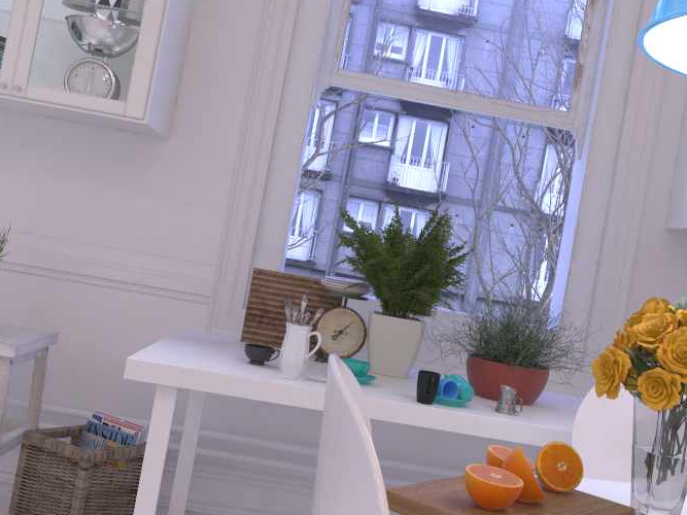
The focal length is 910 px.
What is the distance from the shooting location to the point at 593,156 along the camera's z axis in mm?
3271

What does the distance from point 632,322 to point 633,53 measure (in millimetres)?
2143

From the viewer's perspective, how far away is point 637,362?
1333 millimetres

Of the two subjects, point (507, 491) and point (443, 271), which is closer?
point (507, 491)

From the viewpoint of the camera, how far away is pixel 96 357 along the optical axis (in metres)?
3.22

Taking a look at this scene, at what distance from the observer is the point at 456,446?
324cm

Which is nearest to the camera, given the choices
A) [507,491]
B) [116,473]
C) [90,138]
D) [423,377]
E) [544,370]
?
[507,491]

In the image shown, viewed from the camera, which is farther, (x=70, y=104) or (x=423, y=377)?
(x=70, y=104)

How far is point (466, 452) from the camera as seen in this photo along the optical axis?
3241mm

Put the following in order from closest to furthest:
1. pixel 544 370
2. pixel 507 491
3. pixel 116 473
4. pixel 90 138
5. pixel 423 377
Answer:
pixel 507 491
pixel 423 377
pixel 544 370
pixel 116 473
pixel 90 138

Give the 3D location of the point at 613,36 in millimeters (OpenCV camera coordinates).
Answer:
(988, -809, 3268)

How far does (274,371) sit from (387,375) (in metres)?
0.42

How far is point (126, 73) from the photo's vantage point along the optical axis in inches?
111

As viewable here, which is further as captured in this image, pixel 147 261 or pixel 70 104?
pixel 147 261

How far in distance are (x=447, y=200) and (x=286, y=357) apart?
4.37 m

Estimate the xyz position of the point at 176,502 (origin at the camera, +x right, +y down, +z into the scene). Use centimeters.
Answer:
(-52, 76, 290)

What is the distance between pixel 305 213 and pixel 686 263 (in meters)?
3.67

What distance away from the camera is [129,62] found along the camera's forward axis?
9.24 feet

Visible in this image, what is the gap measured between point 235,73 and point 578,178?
1310 mm

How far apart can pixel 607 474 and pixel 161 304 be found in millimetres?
1739

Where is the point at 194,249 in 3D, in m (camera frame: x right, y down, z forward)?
(-0.52, -0.03, 3.22)

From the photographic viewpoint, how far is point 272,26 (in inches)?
126

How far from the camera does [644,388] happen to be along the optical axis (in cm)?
128
